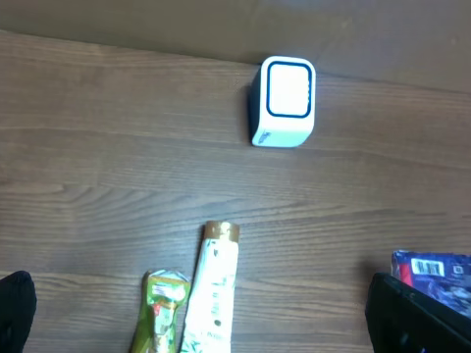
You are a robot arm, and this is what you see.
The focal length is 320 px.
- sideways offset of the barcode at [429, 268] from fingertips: Right: 30 cm.
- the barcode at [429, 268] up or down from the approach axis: Down.
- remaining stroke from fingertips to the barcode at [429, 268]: 25 cm.
